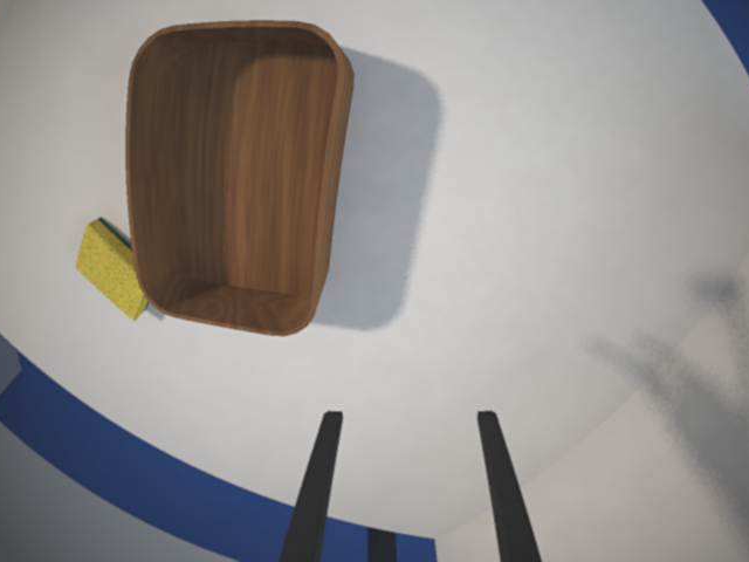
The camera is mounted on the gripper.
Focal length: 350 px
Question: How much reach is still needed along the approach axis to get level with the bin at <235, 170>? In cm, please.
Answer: Looks like 17.8 cm.

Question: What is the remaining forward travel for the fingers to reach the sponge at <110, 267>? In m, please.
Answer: Roughly 0.148 m.

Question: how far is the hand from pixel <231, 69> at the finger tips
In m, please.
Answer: About 0.268 m.

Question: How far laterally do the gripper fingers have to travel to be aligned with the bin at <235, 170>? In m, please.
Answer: 0.140 m left, approximately.

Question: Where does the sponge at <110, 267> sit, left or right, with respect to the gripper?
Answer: Left, that's it.

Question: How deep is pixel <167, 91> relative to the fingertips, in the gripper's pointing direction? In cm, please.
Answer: 16.4 cm or so.

